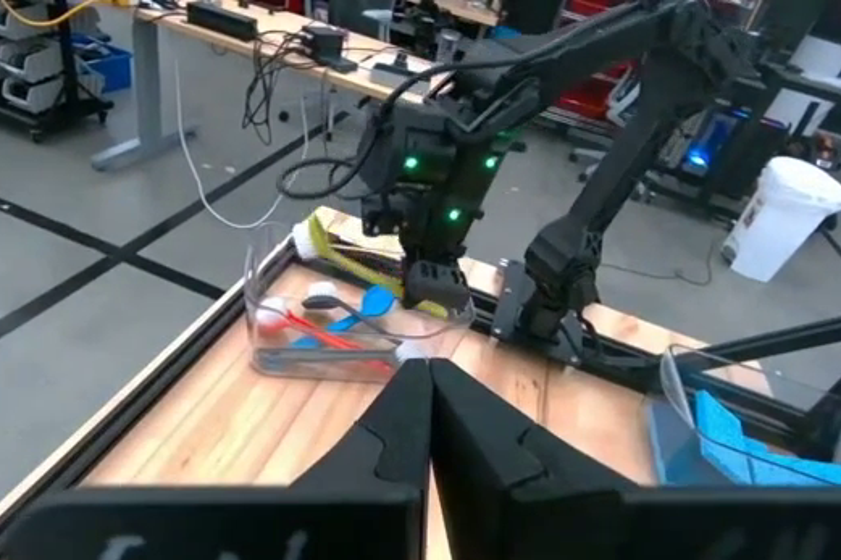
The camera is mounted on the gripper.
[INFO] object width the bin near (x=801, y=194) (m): 0.4
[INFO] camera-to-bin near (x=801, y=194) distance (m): 2.9
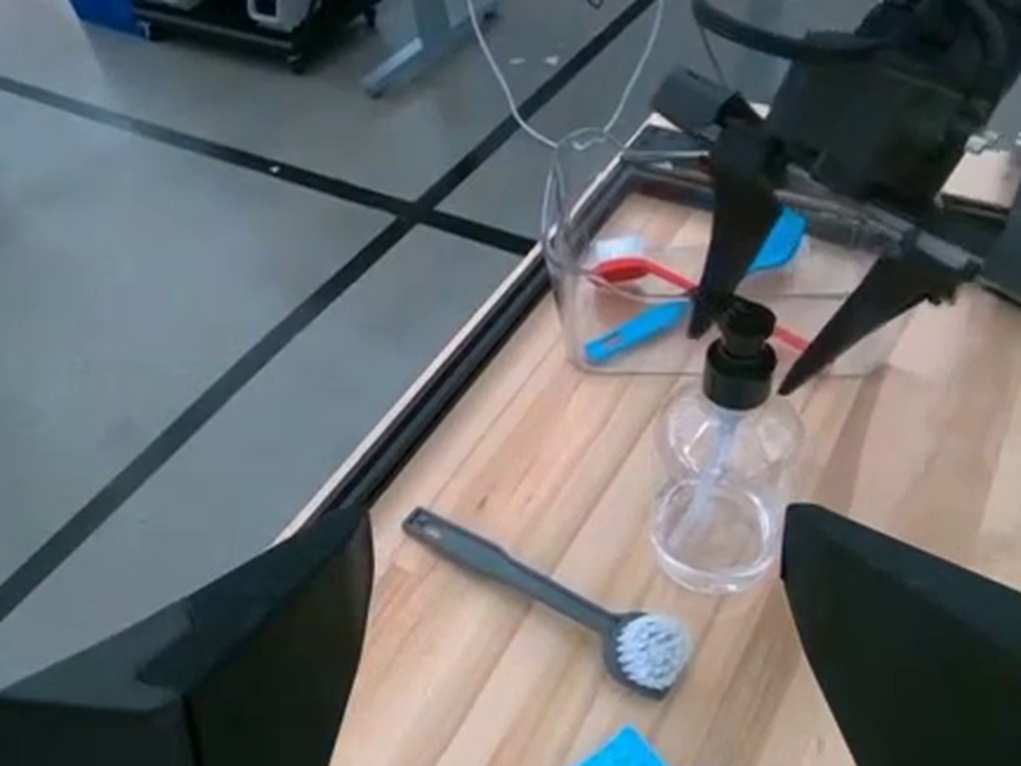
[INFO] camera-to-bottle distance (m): 0.4
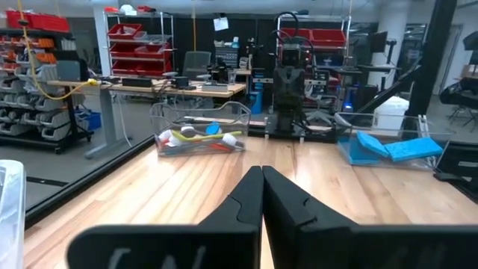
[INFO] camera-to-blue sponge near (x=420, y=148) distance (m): 0.6
